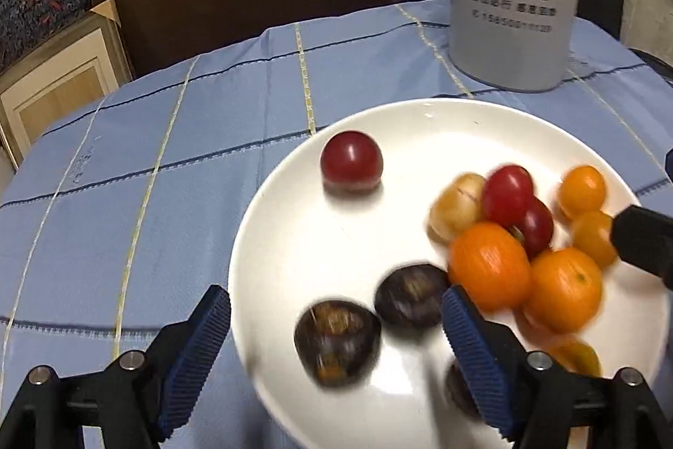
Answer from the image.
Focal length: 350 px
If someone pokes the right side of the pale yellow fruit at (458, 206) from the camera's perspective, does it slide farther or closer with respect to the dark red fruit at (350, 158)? closer
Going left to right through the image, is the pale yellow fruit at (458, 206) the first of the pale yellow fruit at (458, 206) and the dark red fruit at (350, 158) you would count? no
